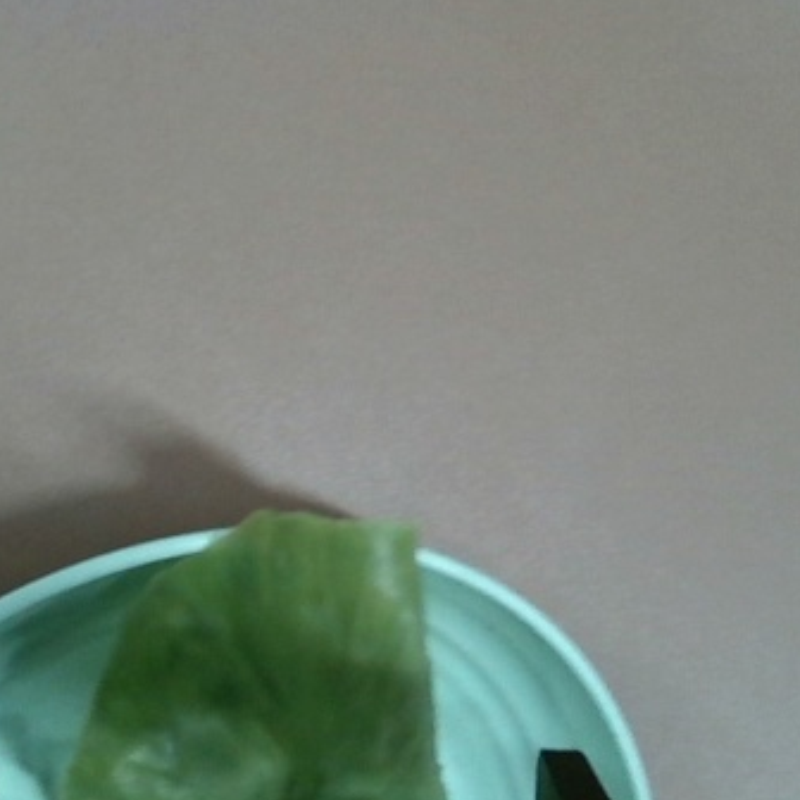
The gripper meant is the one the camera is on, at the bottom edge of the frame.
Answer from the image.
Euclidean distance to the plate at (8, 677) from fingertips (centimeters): 5.0
